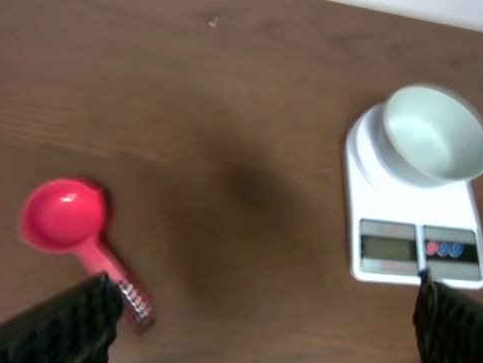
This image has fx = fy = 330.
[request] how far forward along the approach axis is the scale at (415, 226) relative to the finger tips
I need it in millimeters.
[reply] 227 millimeters
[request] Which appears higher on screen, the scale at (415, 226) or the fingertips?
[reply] the scale at (415, 226)
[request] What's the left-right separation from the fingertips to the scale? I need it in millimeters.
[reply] right by 157 millimeters
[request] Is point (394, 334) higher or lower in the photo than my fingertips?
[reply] lower
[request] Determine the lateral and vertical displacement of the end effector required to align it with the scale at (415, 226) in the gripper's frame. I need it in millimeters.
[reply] right by 157 millimeters; down by 127 millimeters
